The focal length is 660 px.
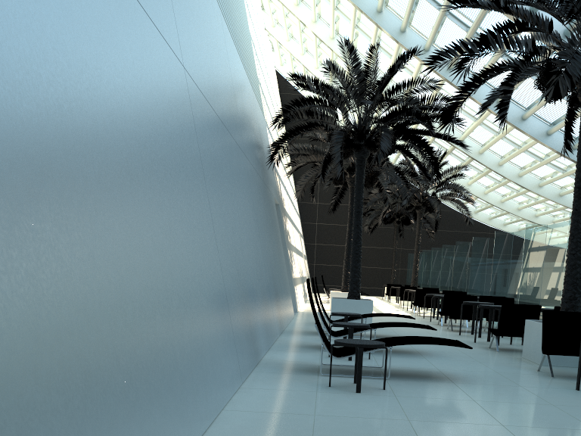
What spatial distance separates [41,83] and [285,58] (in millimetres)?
38903

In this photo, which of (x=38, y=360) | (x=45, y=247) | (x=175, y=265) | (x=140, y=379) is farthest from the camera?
(x=175, y=265)

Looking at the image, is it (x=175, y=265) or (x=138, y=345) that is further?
(x=175, y=265)

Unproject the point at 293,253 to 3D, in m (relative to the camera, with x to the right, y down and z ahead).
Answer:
(0.12, 1.28, 24.42)

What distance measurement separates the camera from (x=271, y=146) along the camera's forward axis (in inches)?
685

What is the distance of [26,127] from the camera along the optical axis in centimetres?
283

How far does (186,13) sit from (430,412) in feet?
17.2

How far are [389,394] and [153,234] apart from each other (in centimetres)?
338

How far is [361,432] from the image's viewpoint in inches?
194

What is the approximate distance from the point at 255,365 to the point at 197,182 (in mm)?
2696

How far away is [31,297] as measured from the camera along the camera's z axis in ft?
8.13

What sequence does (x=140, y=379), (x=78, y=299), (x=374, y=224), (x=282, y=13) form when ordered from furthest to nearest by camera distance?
(x=374, y=224)
(x=282, y=13)
(x=140, y=379)
(x=78, y=299)

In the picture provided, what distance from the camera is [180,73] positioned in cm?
689

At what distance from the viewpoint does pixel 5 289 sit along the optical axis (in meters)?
2.30

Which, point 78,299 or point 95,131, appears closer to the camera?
point 78,299

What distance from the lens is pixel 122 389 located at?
3.20 metres

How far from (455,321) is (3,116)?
726 inches

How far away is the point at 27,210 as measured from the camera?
2642 mm

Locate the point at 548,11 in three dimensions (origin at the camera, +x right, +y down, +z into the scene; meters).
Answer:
(4.08, -3.20, 11.17)

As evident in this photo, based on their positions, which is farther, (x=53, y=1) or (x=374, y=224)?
(x=374, y=224)

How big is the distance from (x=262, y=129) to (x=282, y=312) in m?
6.34

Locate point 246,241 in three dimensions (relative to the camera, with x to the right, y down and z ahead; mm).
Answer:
(-644, 350, 9793)

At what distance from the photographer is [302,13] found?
29113mm
